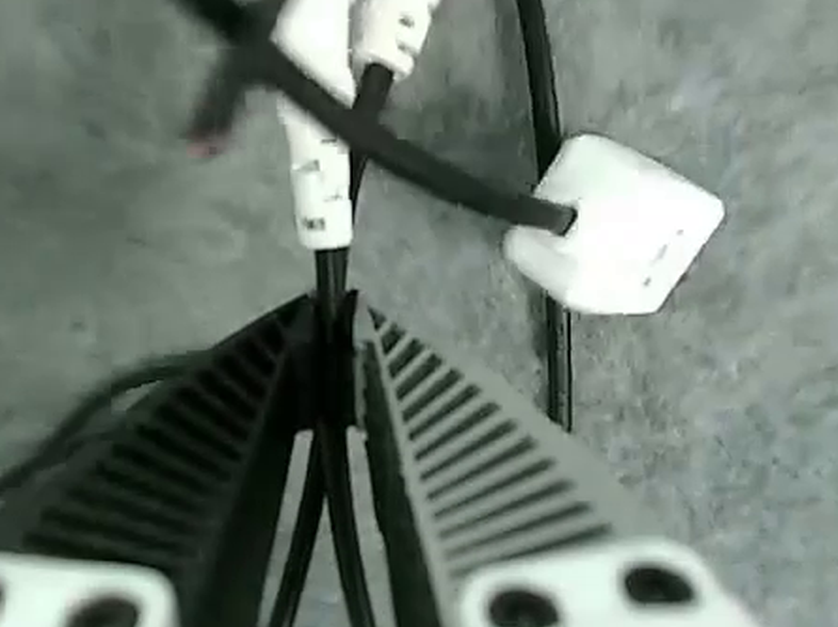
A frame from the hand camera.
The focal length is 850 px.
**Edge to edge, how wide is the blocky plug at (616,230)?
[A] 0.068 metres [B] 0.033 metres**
[B] 0.033 metres

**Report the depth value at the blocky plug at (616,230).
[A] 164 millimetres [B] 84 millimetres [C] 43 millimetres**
[A] 164 millimetres

